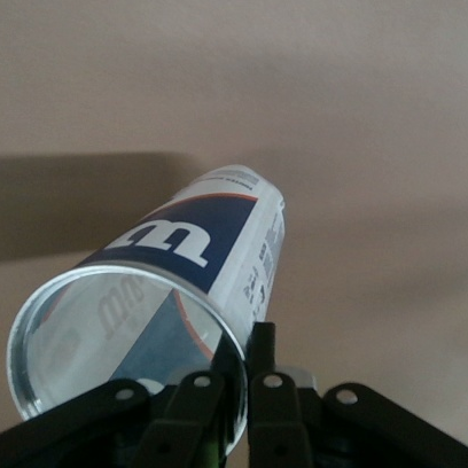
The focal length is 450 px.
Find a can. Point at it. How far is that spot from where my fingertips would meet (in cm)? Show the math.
Where the fingertips would meet: pixel (248, 365), depth ≈ 16.4 cm
Can: pixel (133, 318), depth ≈ 19.2 cm
Ahead = object depth - fingertip depth = 19.2 - 16.4 = 2.8 cm
Right of the fingertips ≈ -5.2 cm
Down from the fingertips ≈ -1.0 cm
Distance = sqrt(ahead^2 + right^2 + down^2) = sqrt(2.8^2 + (-5.2)^2 + (-1.0)^2) = 6.0 cm
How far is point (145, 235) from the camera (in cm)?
16.0
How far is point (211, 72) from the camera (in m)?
0.349
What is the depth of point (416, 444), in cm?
9.5
